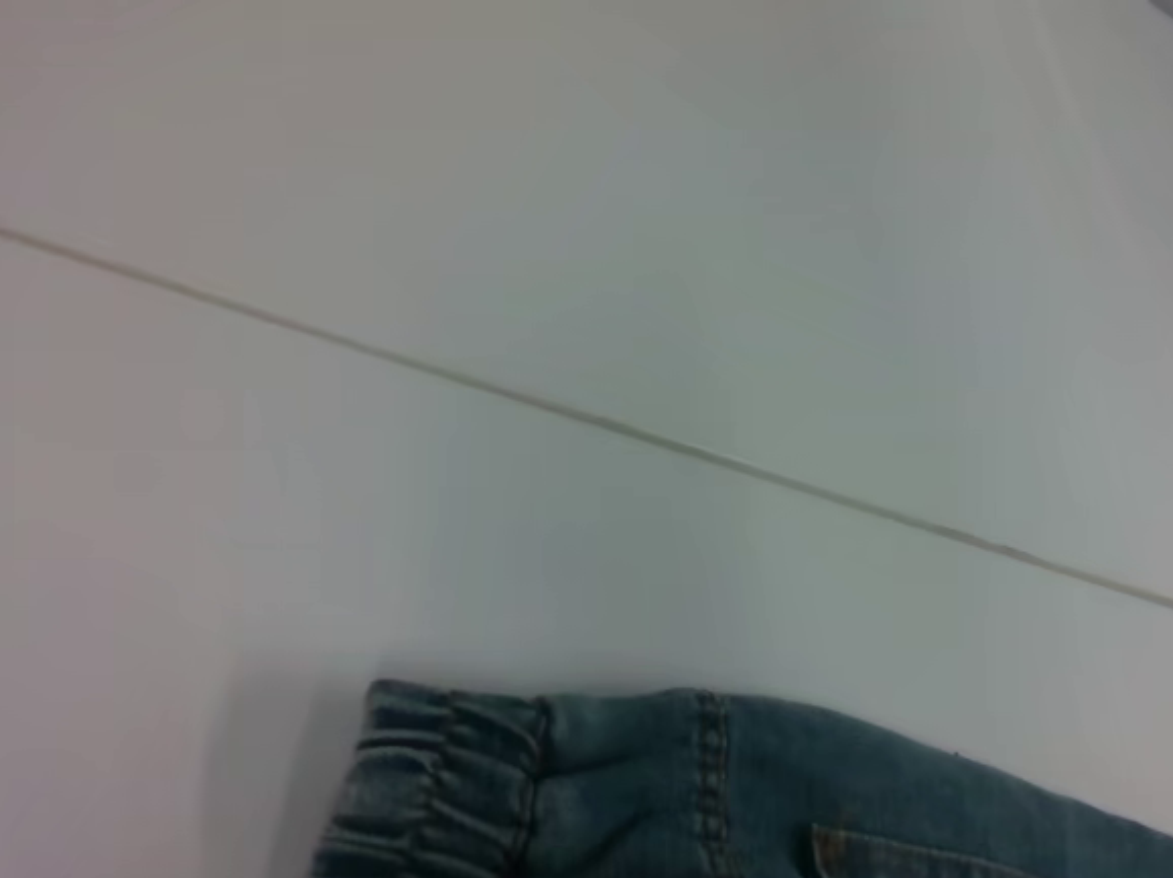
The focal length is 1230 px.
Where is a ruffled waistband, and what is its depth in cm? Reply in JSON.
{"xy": [421, 832], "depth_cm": 26.9}
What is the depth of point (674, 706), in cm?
32.4
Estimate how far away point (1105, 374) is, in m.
0.578
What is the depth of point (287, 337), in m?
0.326
